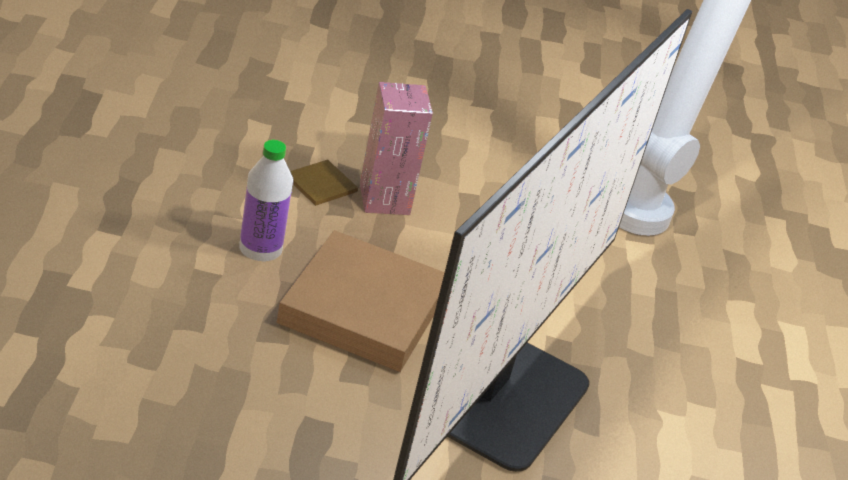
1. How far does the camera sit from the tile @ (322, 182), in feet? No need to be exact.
7
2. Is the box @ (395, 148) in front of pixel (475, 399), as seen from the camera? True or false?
False
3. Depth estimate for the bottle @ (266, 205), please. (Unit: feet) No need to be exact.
6
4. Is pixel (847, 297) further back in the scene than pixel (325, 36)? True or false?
False
